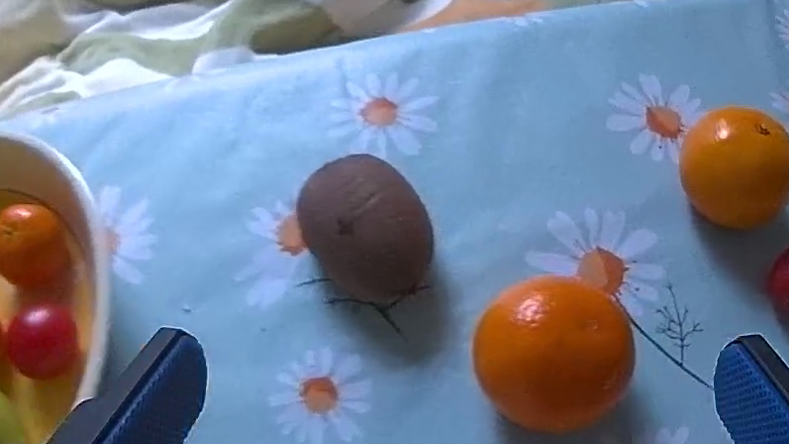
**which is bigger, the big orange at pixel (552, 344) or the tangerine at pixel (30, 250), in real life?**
big orange

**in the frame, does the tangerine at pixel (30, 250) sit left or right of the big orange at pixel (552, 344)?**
left

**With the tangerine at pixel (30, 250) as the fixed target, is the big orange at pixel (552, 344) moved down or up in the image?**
up

